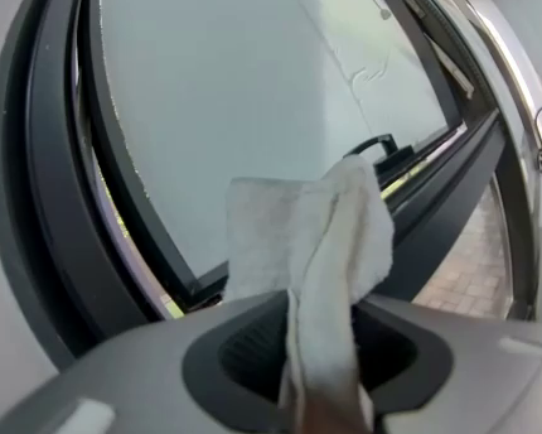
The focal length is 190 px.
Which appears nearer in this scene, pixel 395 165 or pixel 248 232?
pixel 248 232

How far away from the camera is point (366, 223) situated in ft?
0.308

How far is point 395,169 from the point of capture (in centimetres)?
26.3

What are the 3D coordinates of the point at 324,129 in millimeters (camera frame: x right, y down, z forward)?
(81, -138, 271)

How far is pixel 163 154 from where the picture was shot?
0.216m

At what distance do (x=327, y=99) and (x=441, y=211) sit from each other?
9.60 inches

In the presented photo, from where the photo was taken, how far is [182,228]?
227 mm

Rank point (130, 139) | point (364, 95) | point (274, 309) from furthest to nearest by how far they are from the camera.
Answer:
point (364, 95) → point (130, 139) → point (274, 309)

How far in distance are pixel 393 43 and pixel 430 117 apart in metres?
0.234

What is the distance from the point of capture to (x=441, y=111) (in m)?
0.383

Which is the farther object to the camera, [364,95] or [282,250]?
[364,95]

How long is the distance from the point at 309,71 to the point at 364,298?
0.334m

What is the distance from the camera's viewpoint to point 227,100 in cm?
23.2

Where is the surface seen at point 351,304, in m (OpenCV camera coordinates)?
(0.039, 0.046, 0.088)

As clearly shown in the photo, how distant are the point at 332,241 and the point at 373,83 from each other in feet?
1.292

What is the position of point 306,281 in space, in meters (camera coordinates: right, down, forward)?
(0.018, 0.034, 0.095)

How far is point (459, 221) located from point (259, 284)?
23.5 centimetres

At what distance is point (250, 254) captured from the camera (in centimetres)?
10.8

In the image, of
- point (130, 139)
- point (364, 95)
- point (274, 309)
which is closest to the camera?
point (274, 309)

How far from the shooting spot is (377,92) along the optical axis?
30.2 cm

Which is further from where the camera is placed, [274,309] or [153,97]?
[153,97]

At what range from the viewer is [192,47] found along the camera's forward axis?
8.32 inches

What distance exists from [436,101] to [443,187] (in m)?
0.486
